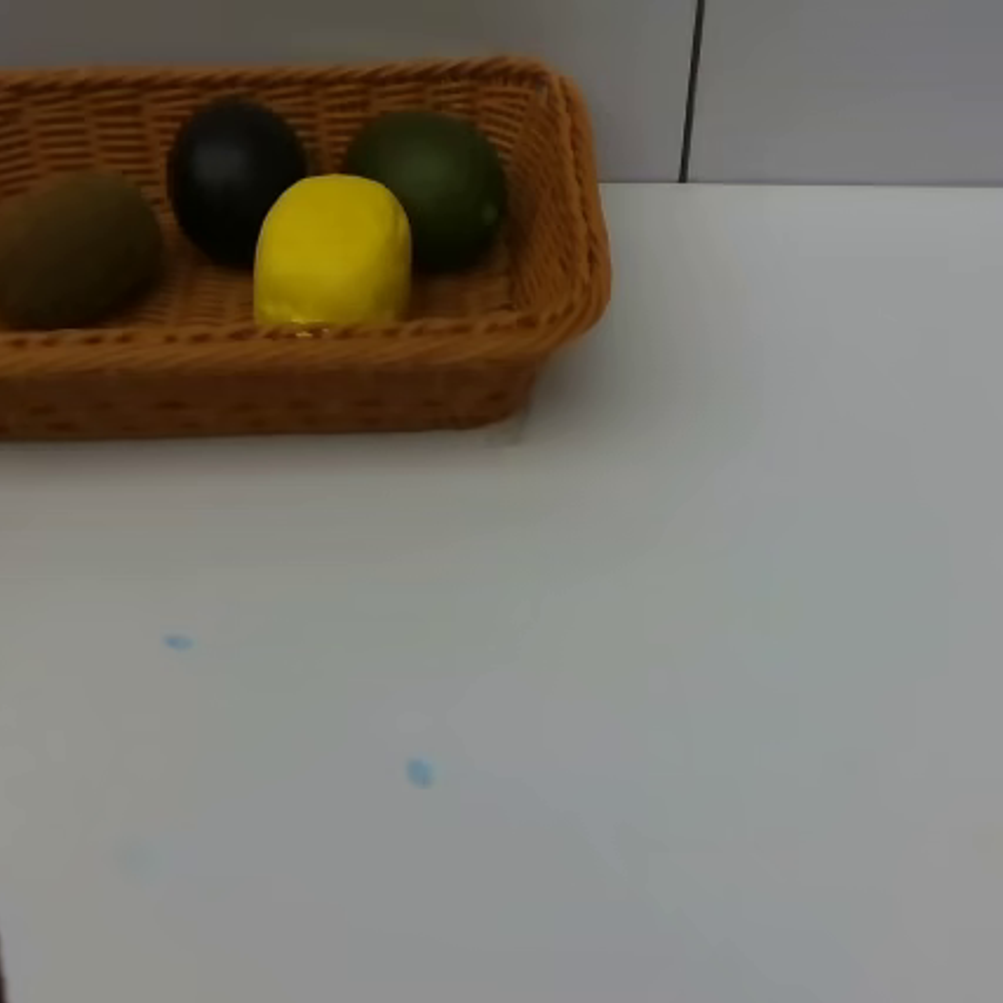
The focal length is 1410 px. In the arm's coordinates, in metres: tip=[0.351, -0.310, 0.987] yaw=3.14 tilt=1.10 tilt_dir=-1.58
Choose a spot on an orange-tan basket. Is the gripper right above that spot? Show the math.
Orange-tan basket: pixel (193, 388)
Where the gripper would land: below the image
Gap right in the image: about -0.109 m
Gap up in the image: about 0.327 m
Image right, in the arm's axes = (cos(yaw), sin(yaw)) = (cos(3.14), sin(3.14)) = (-1.000, 0.002)
Image up, in the arm's axes = (-sin(yaw), cos(yaw)) = (-0.002, -1.000)
Move = gap right * image right + gap up * image up = -0.109 * (-1.000, 0.002) + 0.327 * (-0.002, -1.000) = (0.108, -0.327) m
Goal = tip + move = (0.351, -0.310) + (0.108, -0.327) = (0.459, -0.637) m
Distance to move = sqrt(0.108^2 + (-0.327)^2) = 0.344 m
Lined up (within 0.02 m)? 0.344 >= 0.02, so no
